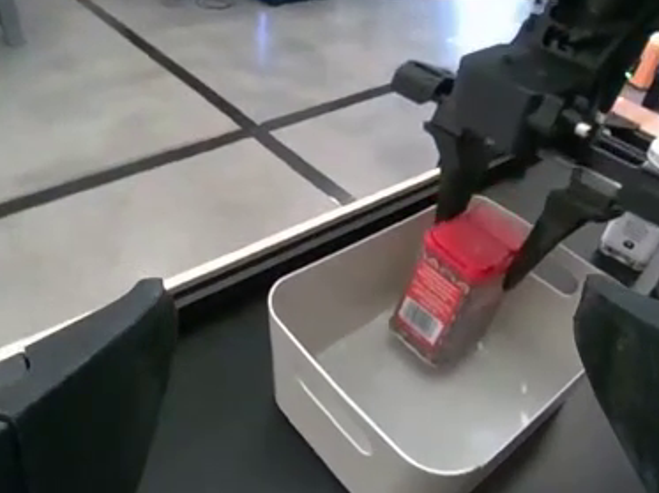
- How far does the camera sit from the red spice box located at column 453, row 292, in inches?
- approx. 13.1in
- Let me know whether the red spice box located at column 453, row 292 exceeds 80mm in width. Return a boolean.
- false
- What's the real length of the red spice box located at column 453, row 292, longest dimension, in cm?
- approx. 11.0cm
